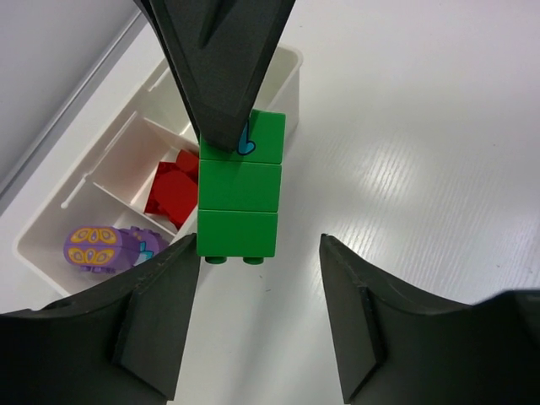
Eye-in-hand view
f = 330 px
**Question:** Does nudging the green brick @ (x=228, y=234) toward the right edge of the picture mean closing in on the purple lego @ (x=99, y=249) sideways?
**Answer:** No

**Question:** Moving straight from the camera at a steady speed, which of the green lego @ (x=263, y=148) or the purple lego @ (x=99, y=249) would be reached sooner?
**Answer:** The green lego

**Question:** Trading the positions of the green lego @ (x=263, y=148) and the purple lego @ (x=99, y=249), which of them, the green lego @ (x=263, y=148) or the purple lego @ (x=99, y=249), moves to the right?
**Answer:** The purple lego

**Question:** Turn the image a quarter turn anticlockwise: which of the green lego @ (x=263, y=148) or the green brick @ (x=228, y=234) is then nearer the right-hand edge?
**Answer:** The green brick

